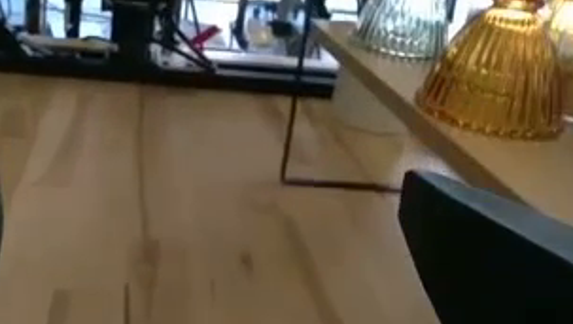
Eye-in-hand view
Q: Nearer to camera: pixel <137, 93>, or pixel <551, 224>?
(A) pixel <551, 224> (B) pixel <137, 93>
A: A
Q: camera to pixel <278, 298> distance pls
(A) 64.1 centimeters (B) 24.8 centimeters (C) 39.8 centimeters (D) 103.0 centimeters
A: C
Q: Can you measure pixel <12, 57> to pixel <137, 93>?
(A) 15.7 centimeters (B) 32.5 centimeters (C) 7.6 centimeters (D) 3.7 centimeters
A: A
